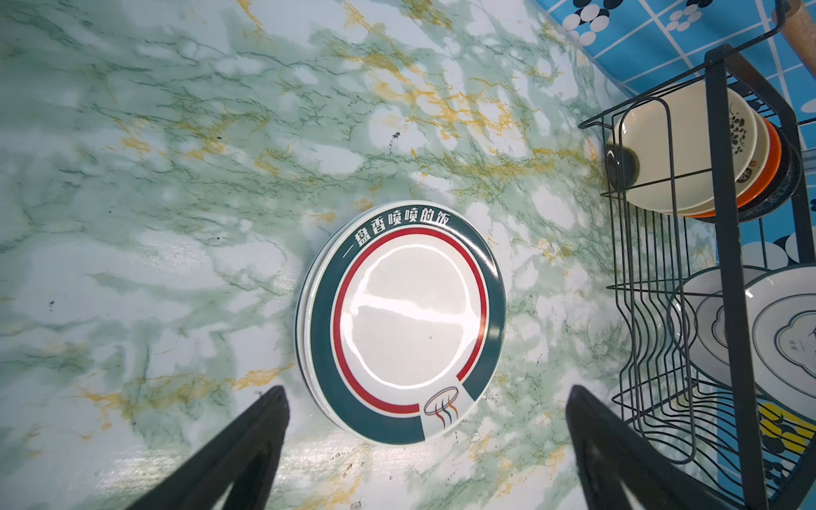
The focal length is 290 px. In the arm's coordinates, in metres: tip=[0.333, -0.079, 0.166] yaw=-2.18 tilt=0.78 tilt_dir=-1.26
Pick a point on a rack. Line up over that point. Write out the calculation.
Rack: at (740, 434)
Going straight down, the gripper lands at: (329, 335)
Error right in the image ≈ 0.331 m
Error up in the image ≈ -0.093 m
Image right, in the arm's axes = (cos(yaw), sin(yaw)) = (cos(-2.18), sin(-2.18)) = (-0.572, -0.820)
Image up, in the arm's axes = (-sin(yaw), cos(yaw)) = (0.820, -0.572)
Move = error right · image right + error up · image up = 0.331 · (-0.572, -0.820) + (-0.093) · (0.820, -0.572) = (-0.266, -0.218) m
Target = tip + move = (0.333, -0.079) + (-0.266, -0.218) = (0.067, -0.297) m
Distance to move = √((-0.266)² + (-0.218)²) = 0.344 m
Lined up to begin with (within 0.02 m)? 0.344 ≥ 0.02, so no
